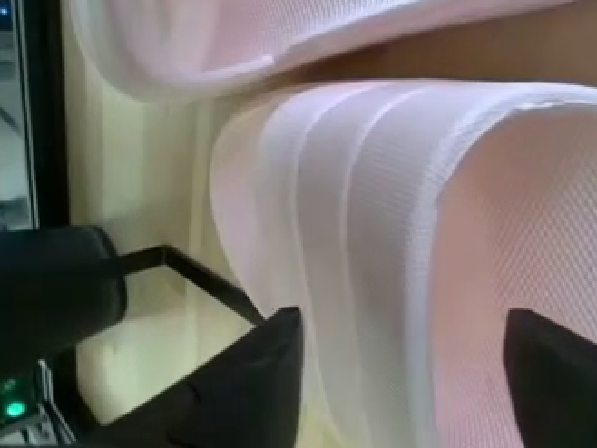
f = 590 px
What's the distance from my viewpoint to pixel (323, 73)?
Pixel (323, 73) sits 17.2 centimeters from the camera.
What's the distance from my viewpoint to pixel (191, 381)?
Pixel (191, 381) sits 7.5 centimeters from the camera.
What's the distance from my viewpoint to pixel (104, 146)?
Pixel (104, 146) sits 32.1 centimeters from the camera.
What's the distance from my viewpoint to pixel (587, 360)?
Pixel (587, 360) sits 8.0 centimeters from the camera.
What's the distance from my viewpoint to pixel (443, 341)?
Pixel (443, 341) sits 13.3 centimeters from the camera.
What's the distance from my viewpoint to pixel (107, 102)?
Pixel (107, 102) sits 30.8 centimeters from the camera.
